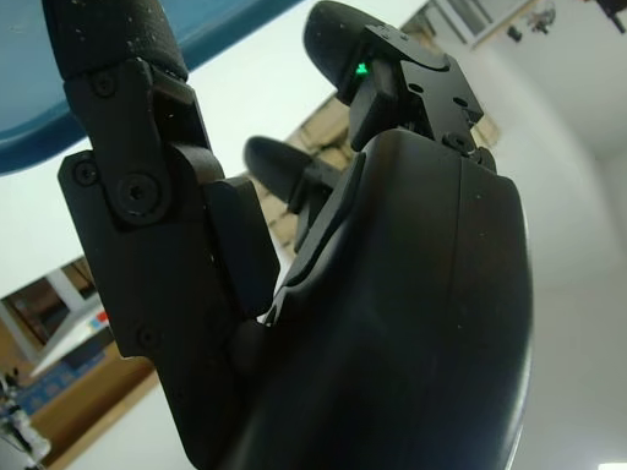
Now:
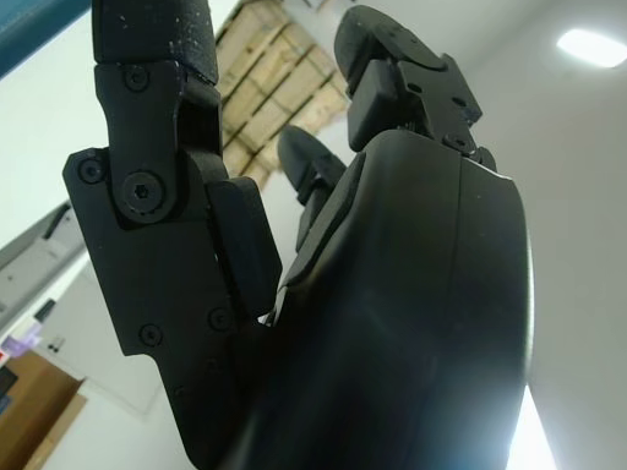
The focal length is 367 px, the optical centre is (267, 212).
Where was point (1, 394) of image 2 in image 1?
[99, 350]
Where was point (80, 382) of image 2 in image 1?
hidden
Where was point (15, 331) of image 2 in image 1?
hidden
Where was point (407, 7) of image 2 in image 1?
[582, 55]
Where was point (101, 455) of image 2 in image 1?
[162, 435]
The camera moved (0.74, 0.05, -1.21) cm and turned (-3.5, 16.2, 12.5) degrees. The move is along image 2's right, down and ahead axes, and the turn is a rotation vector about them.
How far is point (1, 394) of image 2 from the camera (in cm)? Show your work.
Match in image 1: (99, 350)
Lens distortion: small
With the camera's turn undone = (99, 350) rotated by (3.5, -16.2, -12.5) degrees = (-1, 397)
Shift in y = 397 - 394 = 3 px, too small to triangulate
Depth by eye ~ 272.6 cm
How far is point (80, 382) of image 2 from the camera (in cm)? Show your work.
Match in image 1: hidden, so can't triangulate
Depth by eye ~ 321.3 cm
